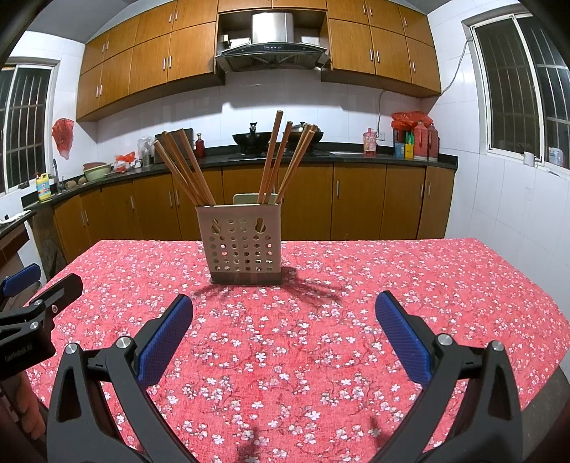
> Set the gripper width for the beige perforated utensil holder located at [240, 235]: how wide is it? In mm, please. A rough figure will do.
128 mm
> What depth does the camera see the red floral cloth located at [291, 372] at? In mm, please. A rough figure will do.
212 mm
